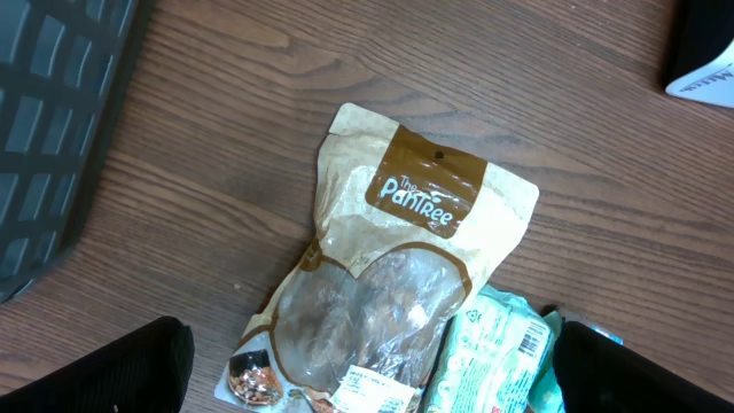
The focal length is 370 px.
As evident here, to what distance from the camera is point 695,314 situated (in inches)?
12.01

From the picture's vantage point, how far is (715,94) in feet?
0.90

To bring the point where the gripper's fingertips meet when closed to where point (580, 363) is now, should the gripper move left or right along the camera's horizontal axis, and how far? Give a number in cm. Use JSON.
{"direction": "right", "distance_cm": 4.9}

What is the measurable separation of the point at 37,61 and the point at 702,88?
1.337 feet

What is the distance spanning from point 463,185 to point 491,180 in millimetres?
23

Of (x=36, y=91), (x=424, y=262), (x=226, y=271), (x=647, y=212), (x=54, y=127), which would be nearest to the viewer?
(x=36, y=91)

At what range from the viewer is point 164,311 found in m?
0.27

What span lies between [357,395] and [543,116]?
24.4 centimetres

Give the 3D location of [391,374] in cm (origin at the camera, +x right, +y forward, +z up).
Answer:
(1.6, 25.0, -11.2)

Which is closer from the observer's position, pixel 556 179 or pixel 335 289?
pixel 335 289

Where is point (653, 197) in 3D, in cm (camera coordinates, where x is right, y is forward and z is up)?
(22.9, 29.6, 0.8)

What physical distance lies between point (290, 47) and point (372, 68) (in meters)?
0.06

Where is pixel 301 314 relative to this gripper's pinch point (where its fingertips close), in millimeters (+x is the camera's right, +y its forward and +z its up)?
(-43, 150, -37)

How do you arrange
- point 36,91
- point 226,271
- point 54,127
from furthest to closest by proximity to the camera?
point 226,271
point 54,127
point 36,91

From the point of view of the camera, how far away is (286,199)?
0.897ft

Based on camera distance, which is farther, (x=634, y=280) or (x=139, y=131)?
(x=634, y=280)

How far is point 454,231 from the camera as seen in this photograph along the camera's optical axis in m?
0.26

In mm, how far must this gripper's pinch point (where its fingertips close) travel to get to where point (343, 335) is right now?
155

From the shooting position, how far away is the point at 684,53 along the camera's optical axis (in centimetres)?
27.5

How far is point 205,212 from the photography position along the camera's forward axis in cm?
27.0

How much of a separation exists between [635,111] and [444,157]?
16.6 centimetres

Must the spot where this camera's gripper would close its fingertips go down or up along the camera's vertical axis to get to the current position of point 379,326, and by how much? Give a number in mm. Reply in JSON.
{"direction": "down", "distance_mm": 44}

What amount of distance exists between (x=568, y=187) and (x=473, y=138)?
0.282 ft

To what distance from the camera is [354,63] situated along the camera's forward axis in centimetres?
27.2

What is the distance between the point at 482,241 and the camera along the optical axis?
26.2 centimetres

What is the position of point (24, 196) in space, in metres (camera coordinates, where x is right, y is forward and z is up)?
(-0.174, 0.187, 0.005)

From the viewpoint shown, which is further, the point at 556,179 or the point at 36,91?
the point at 556,179
